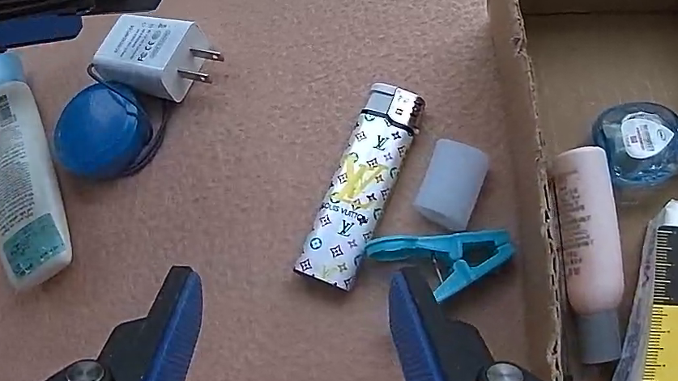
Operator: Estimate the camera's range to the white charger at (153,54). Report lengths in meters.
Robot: 0.221
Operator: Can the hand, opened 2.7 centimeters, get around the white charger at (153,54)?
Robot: No
